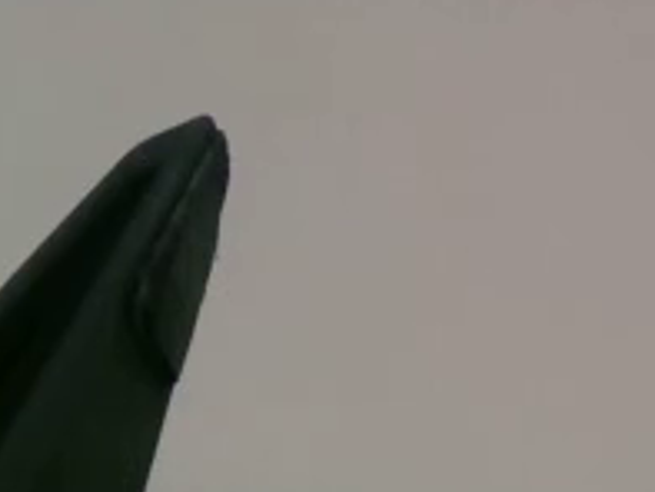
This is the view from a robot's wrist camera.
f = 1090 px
- How far away does the spot at (257,68) sit from the point where this was shot?
(A) 20.2 inches (B) 33.5 inches
- A
- Do you think the spot at (131,231) or the spot at (640,473) is closer to the camera?
(A) the spot at (131,231) (B) the spot at (640,473)
- A
- I need to know if the spot at (623,157) is closer than 7 inches to the camera.
(A) Yes (B) No
- B
- Distance of the spot at (520,231) relative to the spot at (257,68)?
(A) 4.5 inches (B) 6.4 inches
- B
